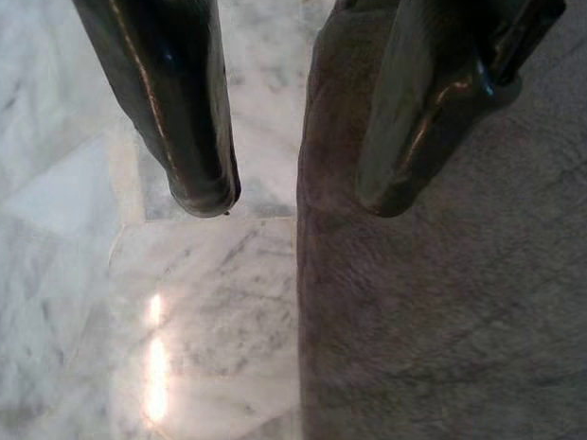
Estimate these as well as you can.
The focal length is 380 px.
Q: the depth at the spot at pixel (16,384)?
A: Roughly 32.9 inches from the viewpoint.
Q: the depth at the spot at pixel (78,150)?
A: Roughly 28.7 inches from the viewpoint.
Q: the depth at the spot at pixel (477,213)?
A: Roughly 4.1 inches from the viewpoint.
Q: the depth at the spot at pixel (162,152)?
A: Roughly 2.6 inches from the viewpoint.
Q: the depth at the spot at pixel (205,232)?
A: Roughly 27.6 inches from the viewpoint.
